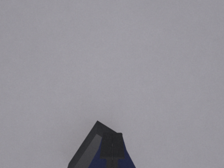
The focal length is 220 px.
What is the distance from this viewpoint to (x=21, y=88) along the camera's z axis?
23.6cm

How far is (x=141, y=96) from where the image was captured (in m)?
0.244

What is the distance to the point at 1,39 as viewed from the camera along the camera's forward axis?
22.9 centimetres

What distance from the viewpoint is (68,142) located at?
24.6 cm

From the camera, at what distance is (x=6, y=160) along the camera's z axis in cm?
24.5

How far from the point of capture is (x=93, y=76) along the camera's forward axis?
0.238m

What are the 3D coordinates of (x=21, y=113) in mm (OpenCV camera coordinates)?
(-99, 32, 239)

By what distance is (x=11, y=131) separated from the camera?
0.241 m

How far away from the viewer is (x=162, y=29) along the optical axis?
0.773ft

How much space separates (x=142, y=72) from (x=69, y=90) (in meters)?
0.081

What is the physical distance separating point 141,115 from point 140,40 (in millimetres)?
82

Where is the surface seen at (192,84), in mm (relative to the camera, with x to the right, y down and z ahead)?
(90, 1, 245)

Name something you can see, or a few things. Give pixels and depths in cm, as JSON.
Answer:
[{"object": "block", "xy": [87, 150], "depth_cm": 20.3}]

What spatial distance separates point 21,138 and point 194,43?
216 mm

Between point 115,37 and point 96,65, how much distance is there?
0.037m
